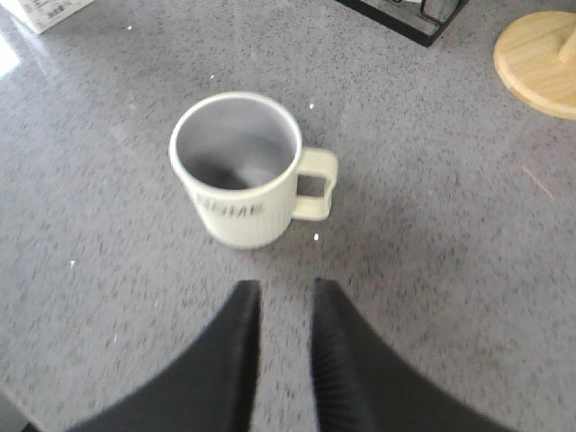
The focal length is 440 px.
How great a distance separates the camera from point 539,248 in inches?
13.84

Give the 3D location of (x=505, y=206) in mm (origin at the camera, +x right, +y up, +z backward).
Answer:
(181, -1, -368)

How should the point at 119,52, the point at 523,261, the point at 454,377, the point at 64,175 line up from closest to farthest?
the point at 454,377
the point at 523,261
the point at 64,175
the point at 119,52

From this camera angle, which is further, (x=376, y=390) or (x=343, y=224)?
(x=343, y=224)

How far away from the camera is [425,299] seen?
0.335 m

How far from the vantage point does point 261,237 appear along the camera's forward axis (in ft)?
1.100

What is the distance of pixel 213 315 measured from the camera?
0.331 m

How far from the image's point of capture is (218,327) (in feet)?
0.287

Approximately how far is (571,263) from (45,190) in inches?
16.83

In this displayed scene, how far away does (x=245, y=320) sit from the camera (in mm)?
90

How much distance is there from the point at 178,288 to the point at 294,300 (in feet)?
0.292

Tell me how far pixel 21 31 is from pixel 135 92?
139mm

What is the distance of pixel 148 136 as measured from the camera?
1.296ft

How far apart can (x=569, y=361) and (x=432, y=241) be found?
123 mm

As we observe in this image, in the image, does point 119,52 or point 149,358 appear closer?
point 149,358

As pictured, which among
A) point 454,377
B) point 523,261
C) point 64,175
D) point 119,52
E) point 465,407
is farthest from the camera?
point 119,52

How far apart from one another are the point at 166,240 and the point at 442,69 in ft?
0.996

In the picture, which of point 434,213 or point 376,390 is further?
point 434,213

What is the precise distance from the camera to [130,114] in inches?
15.89

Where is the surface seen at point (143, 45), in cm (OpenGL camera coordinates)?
(-13.7, 15.5, -43.3)

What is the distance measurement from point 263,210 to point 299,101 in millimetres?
160

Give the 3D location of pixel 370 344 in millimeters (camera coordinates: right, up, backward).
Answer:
(16, -26, -82)

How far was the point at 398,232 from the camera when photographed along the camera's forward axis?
358mm
